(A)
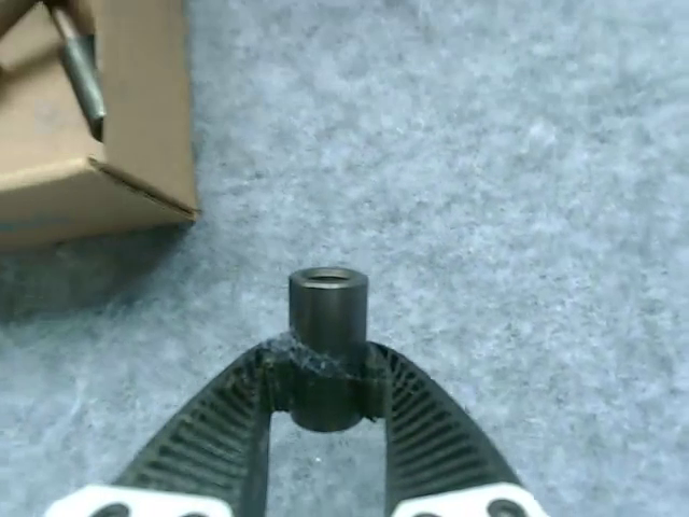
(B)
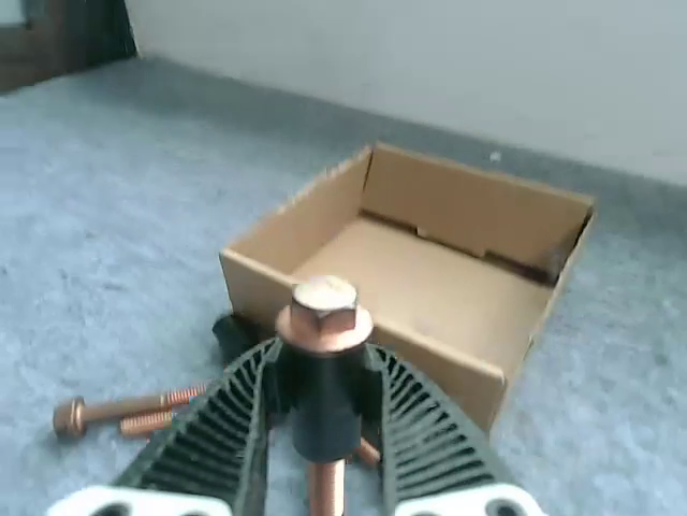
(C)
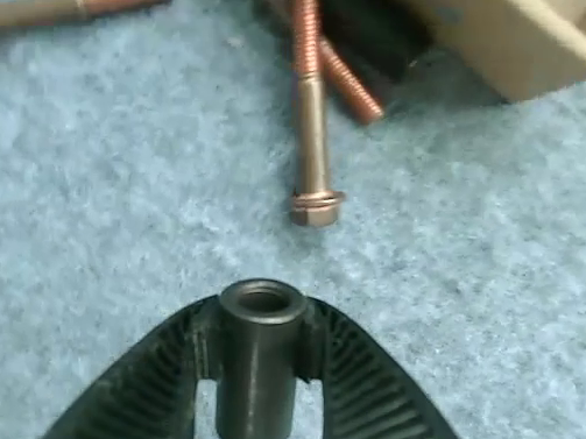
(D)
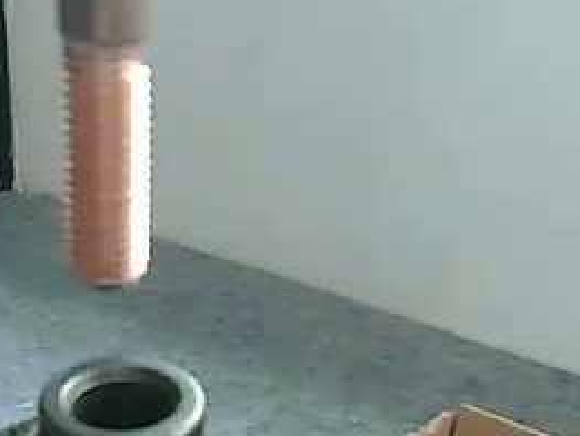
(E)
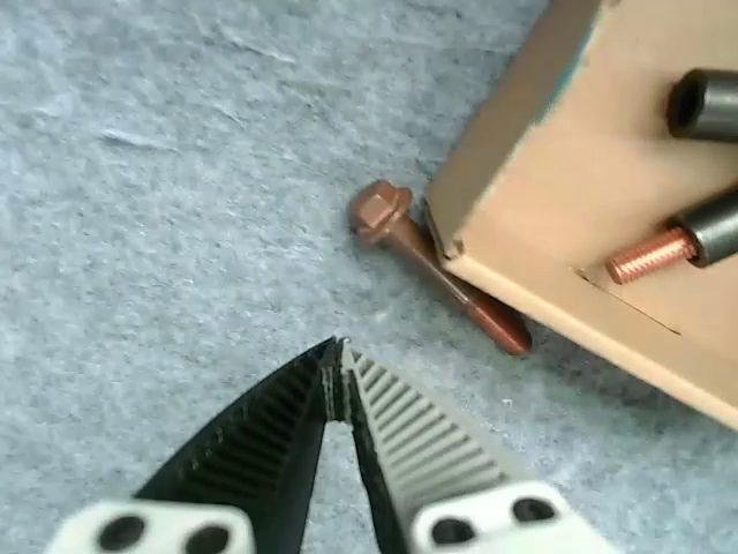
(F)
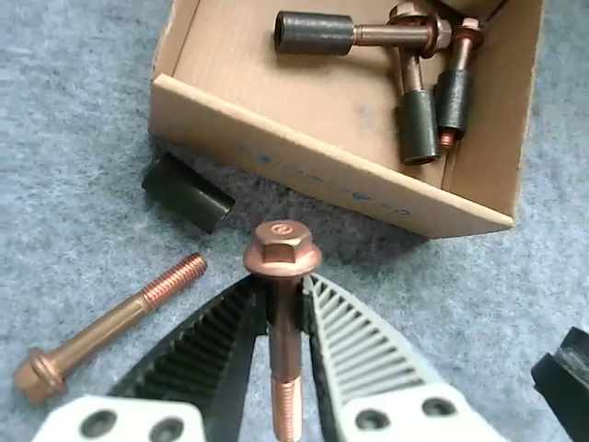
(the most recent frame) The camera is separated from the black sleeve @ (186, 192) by 6 inches.
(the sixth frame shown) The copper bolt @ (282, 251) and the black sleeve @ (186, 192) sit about 3 inches from each other.
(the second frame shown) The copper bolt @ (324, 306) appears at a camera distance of 4 inches.
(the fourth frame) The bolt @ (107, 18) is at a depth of 4 inches.
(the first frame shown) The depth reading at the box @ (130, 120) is 5 inches.
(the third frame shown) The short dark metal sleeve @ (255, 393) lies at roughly 4 inches from the camera.
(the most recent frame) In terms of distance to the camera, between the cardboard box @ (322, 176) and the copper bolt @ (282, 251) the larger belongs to the cardboard box.
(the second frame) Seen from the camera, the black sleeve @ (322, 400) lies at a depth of 4 inches.
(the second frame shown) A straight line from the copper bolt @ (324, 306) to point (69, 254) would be 12 inches long.
